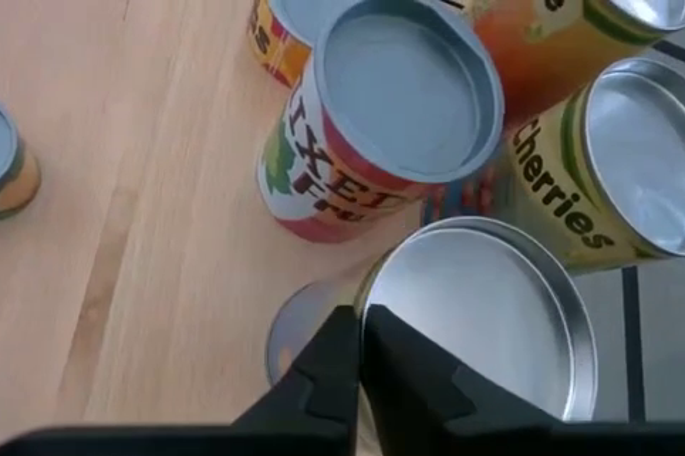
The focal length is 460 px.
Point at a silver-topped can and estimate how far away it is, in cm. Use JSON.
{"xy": [471, 281], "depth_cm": 13.4}
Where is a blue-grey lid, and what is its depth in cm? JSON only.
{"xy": [407, 78], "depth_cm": 14.4}
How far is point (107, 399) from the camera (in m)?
0.170
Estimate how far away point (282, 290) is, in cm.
19.9
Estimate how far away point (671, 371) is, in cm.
168.3
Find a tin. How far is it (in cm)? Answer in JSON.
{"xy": [391, 121], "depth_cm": 13.7}
